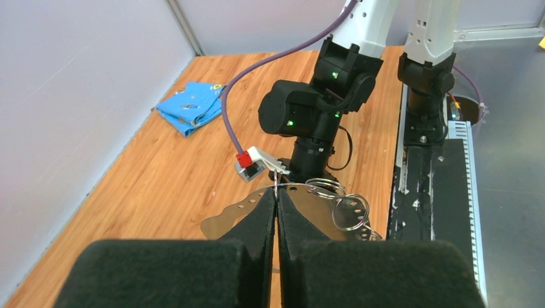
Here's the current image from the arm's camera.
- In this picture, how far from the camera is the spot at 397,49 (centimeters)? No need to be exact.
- 74 centimeters
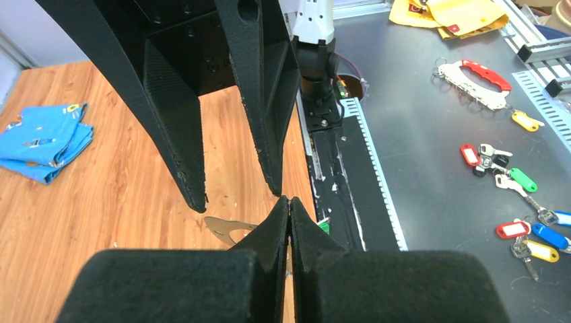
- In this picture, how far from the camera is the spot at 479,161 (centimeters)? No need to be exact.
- 52 centimeters
